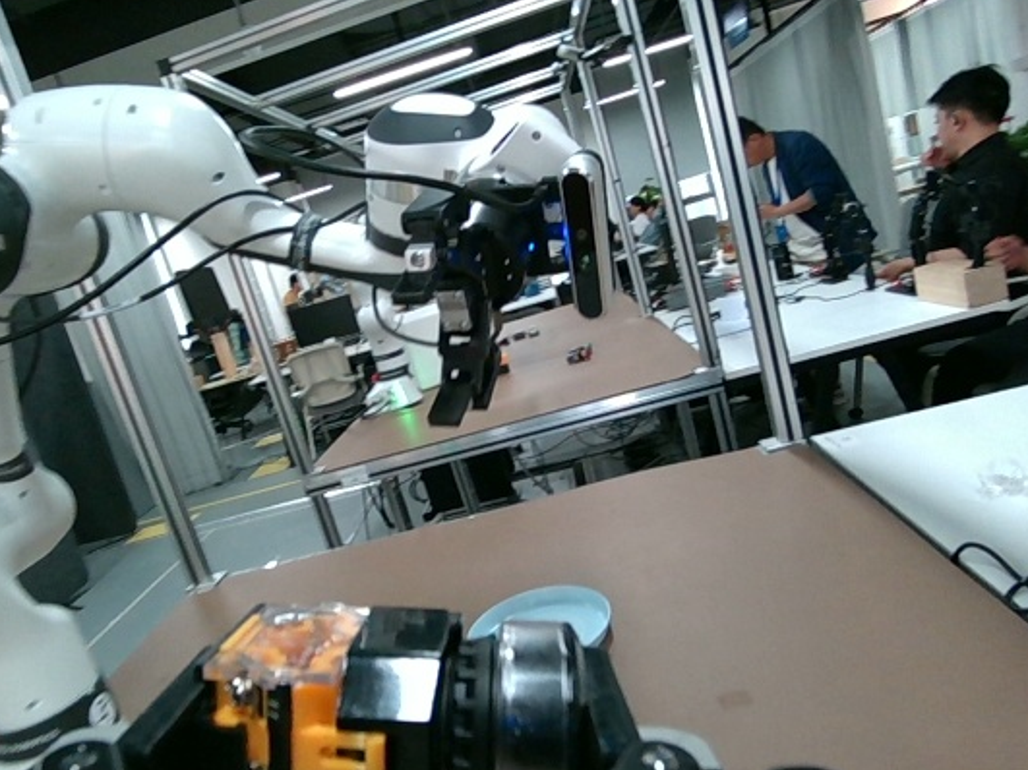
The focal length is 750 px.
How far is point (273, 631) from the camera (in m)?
0.146
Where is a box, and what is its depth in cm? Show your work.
Location: (945, 283)
Opposite edges: (914, 283), (1005, 283)
Size in the image = 1005 - 914 = 91 px
Real size ≈ 23.4 cm
Distance from the camera = focal length · real size / size in the image = 750 · 23.4 / 91 = 192.9 cm
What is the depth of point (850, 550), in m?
0.929
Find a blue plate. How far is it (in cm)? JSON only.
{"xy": [575, 606], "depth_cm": 95.3}
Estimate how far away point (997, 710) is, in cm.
61.9
